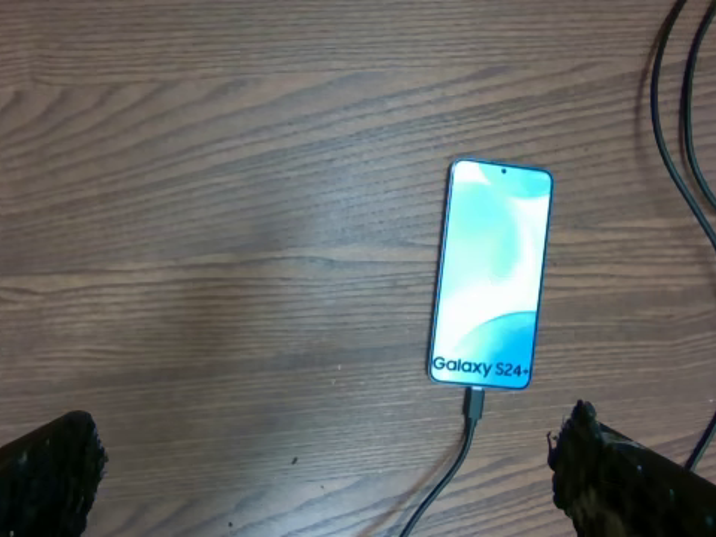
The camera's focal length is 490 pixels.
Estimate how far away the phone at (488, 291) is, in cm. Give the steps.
Real size ≈ 15.6 cm
Opposite edges: (478, 385), (503, 164)
Apparent size = √((503 - 478)² + (385 - 164)²) = 222 px
Distance = focal length · real size / apparent size = 490 · 15.6 / 222 = 34.4 cm
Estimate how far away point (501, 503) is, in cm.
35.2
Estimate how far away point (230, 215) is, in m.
0.33
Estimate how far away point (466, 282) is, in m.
0.34
